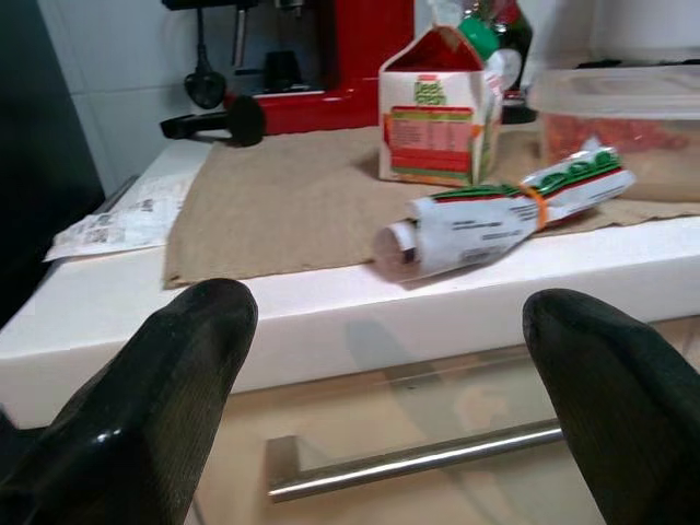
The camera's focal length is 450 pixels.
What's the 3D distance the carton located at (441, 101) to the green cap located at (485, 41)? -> distance from the carton located at (441, 101) to the green cap located at (485, 41) is roughly 4.8 cm
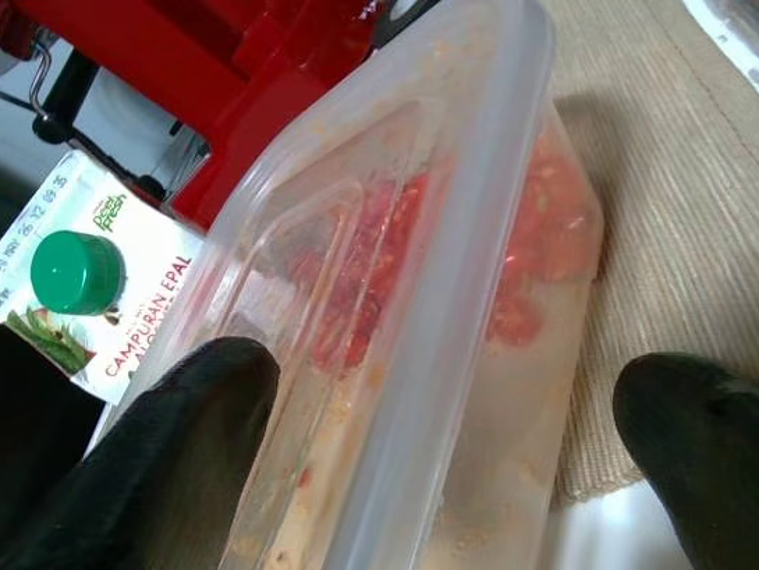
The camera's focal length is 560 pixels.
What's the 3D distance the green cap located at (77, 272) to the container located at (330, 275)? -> distance from the green cap located at (77, 272) to the container located at (330, 275) is roughly 12.0 cm
